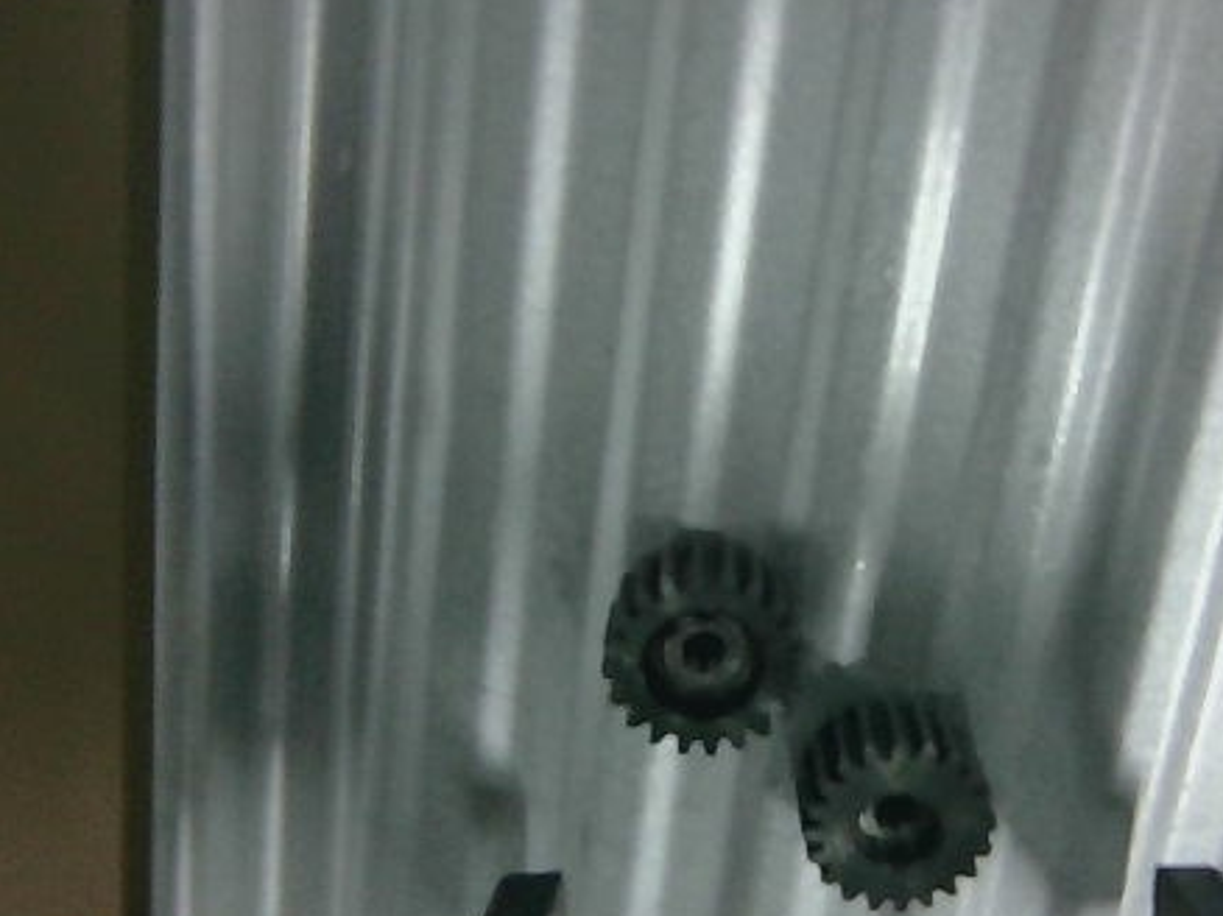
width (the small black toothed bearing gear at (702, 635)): 20 millimetres
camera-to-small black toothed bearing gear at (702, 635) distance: 139 millimetres
